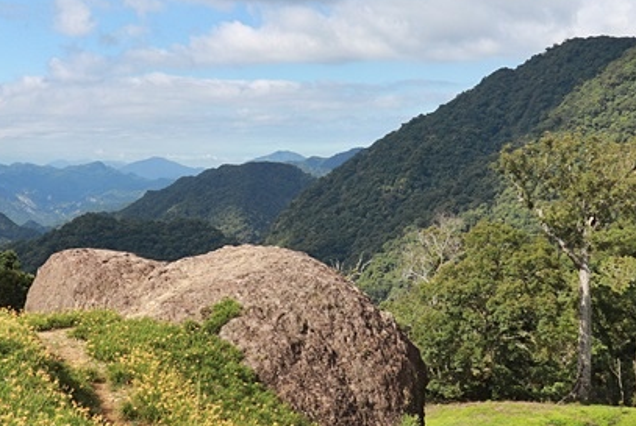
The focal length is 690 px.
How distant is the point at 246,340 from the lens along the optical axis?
41.9 ft

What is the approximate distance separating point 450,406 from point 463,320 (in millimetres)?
6172

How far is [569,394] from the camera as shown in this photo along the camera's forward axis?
36494 millimetres

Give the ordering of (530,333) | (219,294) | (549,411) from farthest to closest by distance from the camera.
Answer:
(530,333)
(549,411)
(219,294)

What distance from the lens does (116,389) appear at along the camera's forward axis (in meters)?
10.6

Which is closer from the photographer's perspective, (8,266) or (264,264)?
(264,264)

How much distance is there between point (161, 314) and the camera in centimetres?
1337

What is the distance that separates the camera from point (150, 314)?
44.6 ft

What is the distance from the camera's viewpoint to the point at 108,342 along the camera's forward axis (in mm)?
12048

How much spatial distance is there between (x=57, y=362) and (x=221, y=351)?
9.84 feet

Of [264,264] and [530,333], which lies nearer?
[264,264]

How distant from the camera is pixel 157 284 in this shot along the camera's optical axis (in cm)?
1626

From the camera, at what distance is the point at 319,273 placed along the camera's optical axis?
48.5 feet

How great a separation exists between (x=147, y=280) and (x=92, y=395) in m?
7.12

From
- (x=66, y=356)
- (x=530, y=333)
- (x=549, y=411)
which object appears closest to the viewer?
(x=66, y=356)

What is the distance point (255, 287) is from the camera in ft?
45.7

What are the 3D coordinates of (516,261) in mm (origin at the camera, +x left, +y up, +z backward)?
(-10923, -2716, -38950)

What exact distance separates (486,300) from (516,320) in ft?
6.14

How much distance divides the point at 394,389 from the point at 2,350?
6.98 meters

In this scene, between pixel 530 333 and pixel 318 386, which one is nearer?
pixel 318 386

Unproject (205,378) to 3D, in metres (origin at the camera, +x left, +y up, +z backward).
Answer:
(1.94, -2.84, -11.64)

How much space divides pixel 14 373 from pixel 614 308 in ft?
122

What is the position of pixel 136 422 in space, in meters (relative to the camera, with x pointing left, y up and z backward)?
(2.60, -2.99, -9.64)
